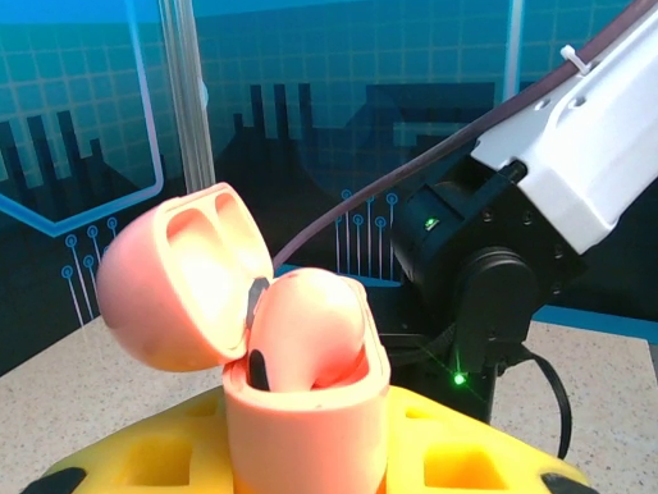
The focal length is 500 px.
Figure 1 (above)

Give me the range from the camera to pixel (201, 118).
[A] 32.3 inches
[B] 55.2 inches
A
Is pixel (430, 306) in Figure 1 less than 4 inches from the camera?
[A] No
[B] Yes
A
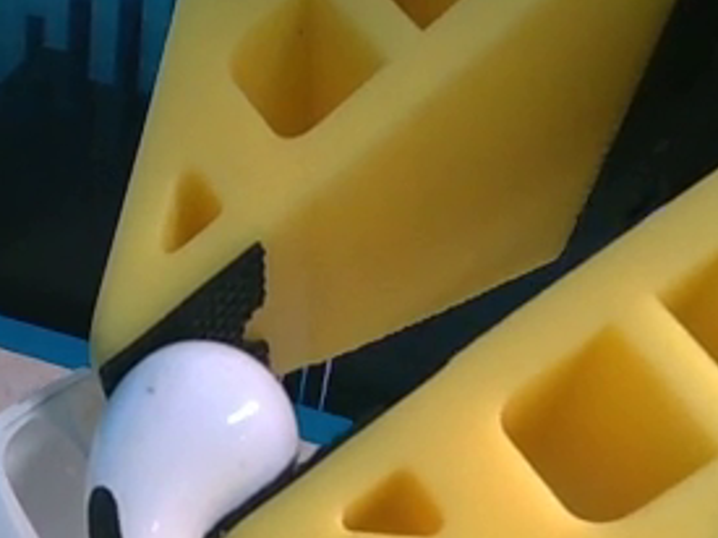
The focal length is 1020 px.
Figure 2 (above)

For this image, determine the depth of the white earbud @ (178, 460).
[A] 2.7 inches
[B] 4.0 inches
A
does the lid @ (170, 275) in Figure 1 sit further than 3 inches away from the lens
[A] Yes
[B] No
B
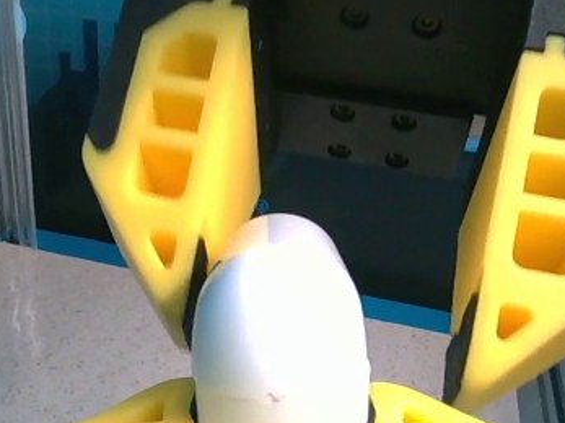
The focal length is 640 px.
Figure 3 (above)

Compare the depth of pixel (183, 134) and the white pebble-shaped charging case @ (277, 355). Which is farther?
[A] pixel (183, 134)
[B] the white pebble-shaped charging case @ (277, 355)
A
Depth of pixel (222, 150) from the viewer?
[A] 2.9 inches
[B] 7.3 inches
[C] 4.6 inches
C
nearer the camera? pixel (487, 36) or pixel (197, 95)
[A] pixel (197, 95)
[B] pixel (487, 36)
A
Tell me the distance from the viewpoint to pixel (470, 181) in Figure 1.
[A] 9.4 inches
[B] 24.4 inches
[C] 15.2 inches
A
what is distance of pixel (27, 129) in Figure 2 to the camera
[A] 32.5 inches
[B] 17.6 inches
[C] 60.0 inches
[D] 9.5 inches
A
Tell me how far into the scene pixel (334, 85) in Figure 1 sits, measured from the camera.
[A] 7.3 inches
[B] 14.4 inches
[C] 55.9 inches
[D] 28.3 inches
D
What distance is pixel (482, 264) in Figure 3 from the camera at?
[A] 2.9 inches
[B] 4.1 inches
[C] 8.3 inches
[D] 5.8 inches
B
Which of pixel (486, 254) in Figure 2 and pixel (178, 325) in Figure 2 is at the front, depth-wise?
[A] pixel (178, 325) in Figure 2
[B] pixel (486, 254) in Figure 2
A
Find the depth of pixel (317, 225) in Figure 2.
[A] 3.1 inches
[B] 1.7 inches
A
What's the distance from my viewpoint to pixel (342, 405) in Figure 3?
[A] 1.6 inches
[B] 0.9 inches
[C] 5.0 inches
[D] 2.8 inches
D
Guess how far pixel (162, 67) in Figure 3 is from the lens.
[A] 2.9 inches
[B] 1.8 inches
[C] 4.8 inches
C
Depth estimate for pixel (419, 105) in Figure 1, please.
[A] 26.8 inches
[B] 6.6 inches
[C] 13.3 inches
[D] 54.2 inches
A
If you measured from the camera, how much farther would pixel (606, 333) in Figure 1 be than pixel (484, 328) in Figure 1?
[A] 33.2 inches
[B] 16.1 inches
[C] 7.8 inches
B
